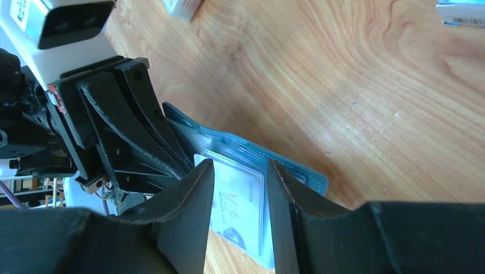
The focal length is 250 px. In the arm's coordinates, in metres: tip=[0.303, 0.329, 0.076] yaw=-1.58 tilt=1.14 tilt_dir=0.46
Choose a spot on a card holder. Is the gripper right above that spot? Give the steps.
Card holder: pixel (238, 155)
Where the gripper would land: (244, 164)
Offset right in the picture ≈ -0.009 m
Offset up in the picture ≈ 0.005 m
Picture right, in the arm's axes = (cos(yaw), sin(yaw)) = (cos(-1.58), sin(-1.58)) = (-0.009, -1.000)
Picture up, in the arm's axes = (-sin(yaw), cos(yaw)) = (1.000, -0.009)
Move = offset right × picture right + offset up × picture up = -0.009 × (-0.009, -1.000) + 0.005 × (1.000, -0.009) = (0.005, 0.009) m
Goal = tip + move = (0.303, 0.329) + (0.005, 0.009) = (0.308, 0.338) m
Length of the move = √(0.005² + 0.009²) = 0.010 m
Lined up (within 0.02 m)? 0.010 < 0.02, so yes
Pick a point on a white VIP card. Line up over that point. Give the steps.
White VIP card: pixel (236, 214)
Where the gripper would land: (244, 164)
Offset right in the picture ≈ -0.022 m
Offset up in the picture ≈ -0.038 m
Picture right, in the arm's axes = (cos(yaw), sin(yaw)) = (cos(-1.58), sin(-1.58)) = (-0.009, -1.000)
Picture up, in the arm's axes = (-sin(yaw), cos(yaw)) = (1.000, -0.009)
Move = offset right × picture right + offset up × picture up = -0.022 × (-0.009, -1.000) + (-0.038) × (1.000, -0.009) = (-0.038, 0.022) m
Goal = tip + move = (0.303, 0.329) + (-0.038, 0.022) = (0.265, 0.351) m
Length of the move = √((-0.038)² + 0.022²) = 0.044 m
Lined up to begin with (within 0.02 m)? 0.044 ≥ 0.02, so no
